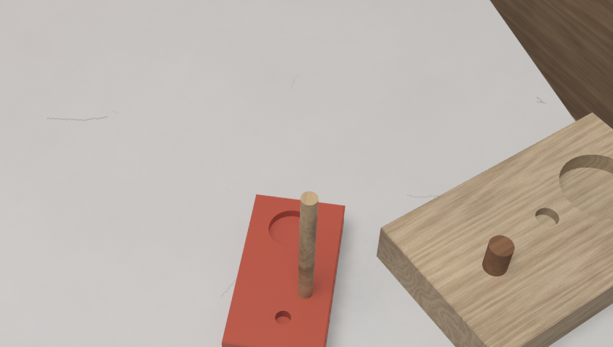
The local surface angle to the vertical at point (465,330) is 0 deg.
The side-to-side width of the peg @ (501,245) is 1 cm.
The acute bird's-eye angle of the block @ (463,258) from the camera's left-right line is 34 deg.
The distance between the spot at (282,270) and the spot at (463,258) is 7 cm.
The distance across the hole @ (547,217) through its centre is 1 cm.
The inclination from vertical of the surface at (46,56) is 90 deg.
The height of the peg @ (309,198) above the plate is 6 cm.
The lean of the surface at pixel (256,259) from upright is 90 deg.
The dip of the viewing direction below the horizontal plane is 50 deg.
